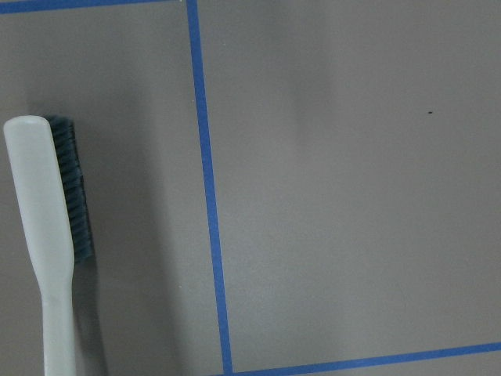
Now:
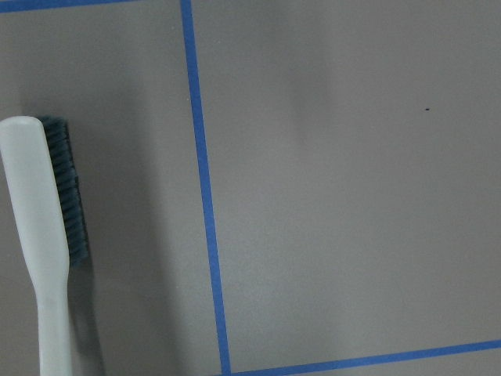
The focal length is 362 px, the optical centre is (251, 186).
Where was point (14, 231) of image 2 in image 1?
[19, 229]
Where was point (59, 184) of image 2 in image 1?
[64, 183]
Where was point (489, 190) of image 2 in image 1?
[491, 193]
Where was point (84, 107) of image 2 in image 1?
[90, 107]
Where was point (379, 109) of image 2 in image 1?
[382, 111]
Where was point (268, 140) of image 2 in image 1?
[272, 141]
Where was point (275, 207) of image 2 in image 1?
[279, 208]
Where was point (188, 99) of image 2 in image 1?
[193, 100]
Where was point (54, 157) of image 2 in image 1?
[60, 156]
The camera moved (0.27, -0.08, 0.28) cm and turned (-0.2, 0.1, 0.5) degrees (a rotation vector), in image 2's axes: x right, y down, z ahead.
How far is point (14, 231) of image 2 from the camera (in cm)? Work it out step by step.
Match in image 1: (19, 229)
Lens distortion: small
With the camera's turn undone = (19, 229) rotated by (0.2, -0.1, -0.5) degrees = (19, 230)
Disparity in x = 19 − 14 = 5 px, too small to triangulate
Depth by eye ≈ 36.2 cm
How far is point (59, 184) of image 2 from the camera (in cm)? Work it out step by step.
Match in image 1: (64, 183)
Lens distortion: small
With the camera's turn undone = (64, 183) rotated by (0.2, -0.1, -0.5) degrees = (63, 183)
Disparity in x = 63 − 59 = 4 px, too small to triangulate
Depth by eye ≈ 34.7 cm
